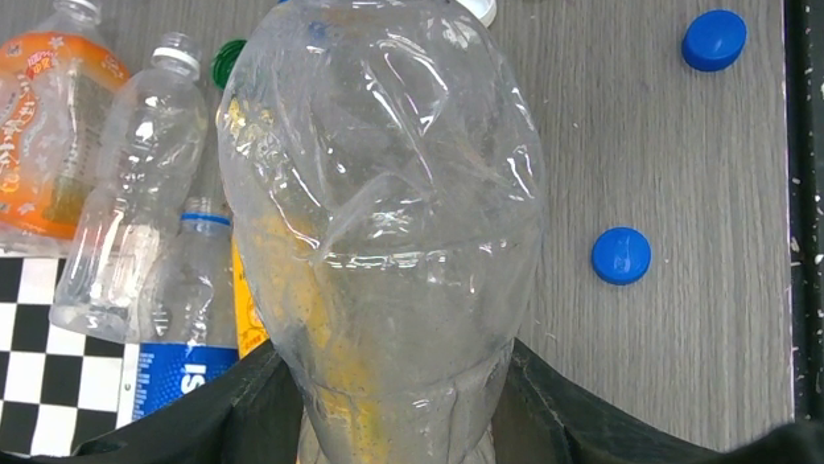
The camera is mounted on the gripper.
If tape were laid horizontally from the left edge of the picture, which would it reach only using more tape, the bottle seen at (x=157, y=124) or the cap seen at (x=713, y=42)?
the cap
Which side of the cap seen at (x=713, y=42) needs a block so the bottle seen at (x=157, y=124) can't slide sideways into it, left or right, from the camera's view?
left
